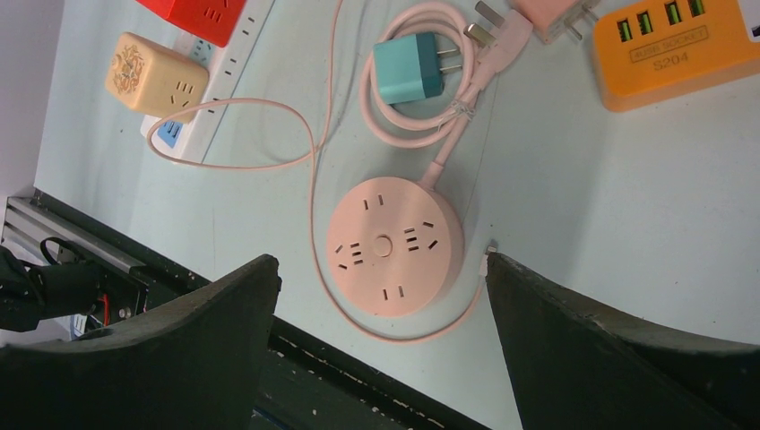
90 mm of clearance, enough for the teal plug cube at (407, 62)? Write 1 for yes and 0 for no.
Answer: 1
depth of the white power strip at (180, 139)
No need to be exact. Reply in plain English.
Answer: Close to 380 mm.
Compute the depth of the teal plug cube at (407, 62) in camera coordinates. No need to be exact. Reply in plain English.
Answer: It's 266 mm away.
